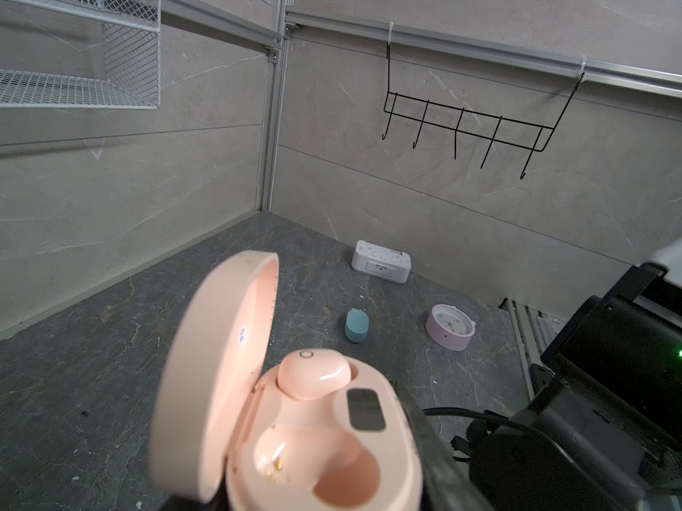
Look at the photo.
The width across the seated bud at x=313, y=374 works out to 1.4 centimeters.
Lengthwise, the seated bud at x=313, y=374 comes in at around 2.1 centimeters.
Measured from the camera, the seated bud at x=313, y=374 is 7.8 centimeters away.
